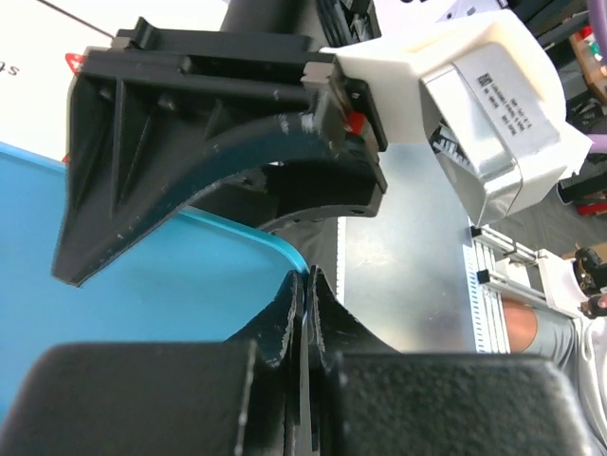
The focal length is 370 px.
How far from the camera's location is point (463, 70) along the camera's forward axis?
0.099m

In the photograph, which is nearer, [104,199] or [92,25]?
[104,199]

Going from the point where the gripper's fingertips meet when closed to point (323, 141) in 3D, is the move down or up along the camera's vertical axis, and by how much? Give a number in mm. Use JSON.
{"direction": "up", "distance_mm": 43}

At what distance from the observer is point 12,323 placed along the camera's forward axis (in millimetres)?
176

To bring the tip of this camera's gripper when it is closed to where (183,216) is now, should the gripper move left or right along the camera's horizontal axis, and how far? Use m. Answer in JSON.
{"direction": "left", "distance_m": 0.049}

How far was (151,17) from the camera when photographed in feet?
1.764

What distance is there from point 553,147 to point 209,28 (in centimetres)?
63.4

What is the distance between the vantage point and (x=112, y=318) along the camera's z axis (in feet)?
0.568

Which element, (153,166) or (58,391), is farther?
(153,166)

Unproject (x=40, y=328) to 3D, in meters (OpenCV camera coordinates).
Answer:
(-0.129, 0.047, 0.177)

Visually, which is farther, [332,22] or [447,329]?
[447,329]

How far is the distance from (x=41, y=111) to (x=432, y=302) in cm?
65.5

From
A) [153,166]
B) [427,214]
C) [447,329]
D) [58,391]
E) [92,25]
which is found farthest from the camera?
[427,214]

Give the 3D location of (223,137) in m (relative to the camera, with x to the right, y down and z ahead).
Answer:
(-0.025, -0.027, 0.109)

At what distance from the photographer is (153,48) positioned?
5.32 inches

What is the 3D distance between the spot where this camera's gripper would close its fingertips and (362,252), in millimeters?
491

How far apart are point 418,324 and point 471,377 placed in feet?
2.171

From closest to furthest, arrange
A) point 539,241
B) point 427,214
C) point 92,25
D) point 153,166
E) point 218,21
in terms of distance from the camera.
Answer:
point 153,166, point 92,25, point 218,21, point 427,214, point 539,241

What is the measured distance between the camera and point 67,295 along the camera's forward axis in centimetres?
17.0

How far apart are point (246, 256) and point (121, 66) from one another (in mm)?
81

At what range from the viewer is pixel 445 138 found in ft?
0.397

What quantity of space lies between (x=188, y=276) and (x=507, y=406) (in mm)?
148

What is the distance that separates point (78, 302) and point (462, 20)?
0.188m

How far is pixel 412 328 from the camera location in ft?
2.095

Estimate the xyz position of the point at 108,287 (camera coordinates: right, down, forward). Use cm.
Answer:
(-9.1, 2.6, 16.8)

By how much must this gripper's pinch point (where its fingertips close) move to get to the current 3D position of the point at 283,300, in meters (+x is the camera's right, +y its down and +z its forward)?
(-0.006, 0.002, -0.043)

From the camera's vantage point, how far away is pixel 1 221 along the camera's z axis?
6.18 inches
